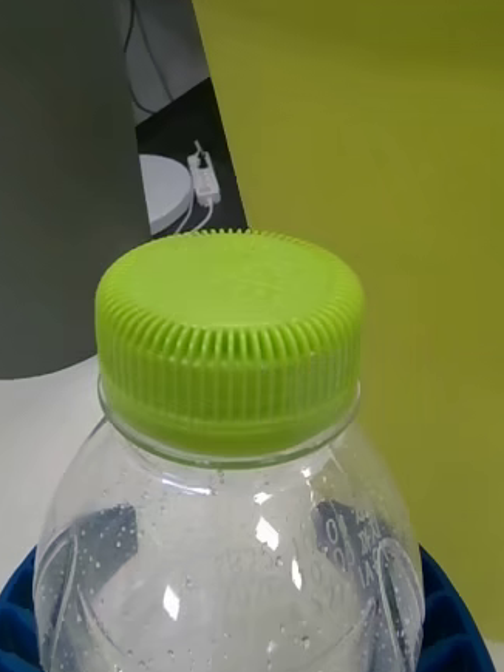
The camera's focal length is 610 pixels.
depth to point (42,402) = 34.7 cm.
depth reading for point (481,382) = 13.0 cm.
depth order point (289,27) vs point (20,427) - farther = Point (20,427).
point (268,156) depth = 12.9 cm.
